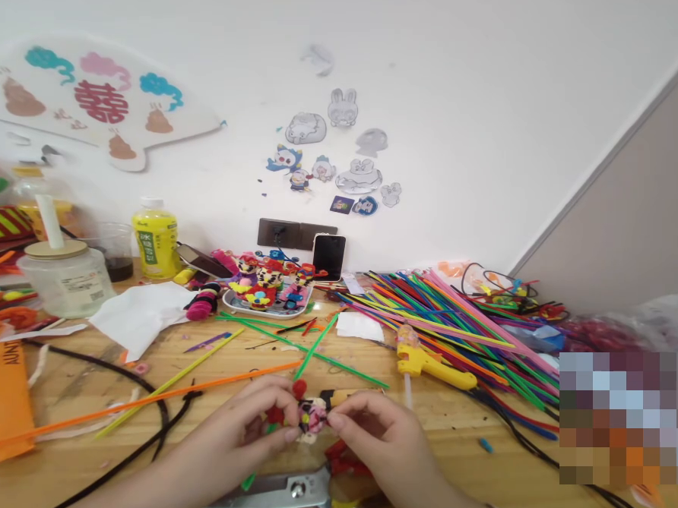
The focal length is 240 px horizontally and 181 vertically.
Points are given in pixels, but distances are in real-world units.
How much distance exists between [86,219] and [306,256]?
1.459 ft

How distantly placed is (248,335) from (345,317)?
0.164 meters

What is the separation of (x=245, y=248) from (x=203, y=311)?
0.227 metres

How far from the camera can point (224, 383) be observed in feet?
0.956

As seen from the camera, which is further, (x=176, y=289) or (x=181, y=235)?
(x=181, y=235)

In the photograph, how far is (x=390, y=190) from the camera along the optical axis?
511mm

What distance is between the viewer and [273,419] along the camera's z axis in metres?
0.224

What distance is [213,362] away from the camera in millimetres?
319

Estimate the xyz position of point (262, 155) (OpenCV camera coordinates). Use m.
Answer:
(-0.141, -0.244, 0.444)

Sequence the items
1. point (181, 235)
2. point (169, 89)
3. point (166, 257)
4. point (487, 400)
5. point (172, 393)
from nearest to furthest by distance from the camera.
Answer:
point (172, 393)
point (487, 400)
point (169, 89)
point (166, 257)
point (181, 235)

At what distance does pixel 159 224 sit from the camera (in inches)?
15.99

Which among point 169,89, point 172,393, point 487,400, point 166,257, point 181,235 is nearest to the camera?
point 172,393

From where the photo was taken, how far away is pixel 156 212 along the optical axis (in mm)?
417

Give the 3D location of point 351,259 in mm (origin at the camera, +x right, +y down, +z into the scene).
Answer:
(30, 18, 607)

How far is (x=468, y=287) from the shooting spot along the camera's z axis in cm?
58.5

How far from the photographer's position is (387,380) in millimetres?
339

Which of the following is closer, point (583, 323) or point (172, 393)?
point (172, 393)

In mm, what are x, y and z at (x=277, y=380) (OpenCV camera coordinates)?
(-62, 167, 242)

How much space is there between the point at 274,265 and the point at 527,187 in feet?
1.888

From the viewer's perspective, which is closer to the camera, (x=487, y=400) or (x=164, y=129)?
(x=487, y=400)

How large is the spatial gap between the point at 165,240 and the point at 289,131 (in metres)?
0.339

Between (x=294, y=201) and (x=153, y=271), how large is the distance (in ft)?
1.071

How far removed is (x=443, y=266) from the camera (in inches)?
25.62
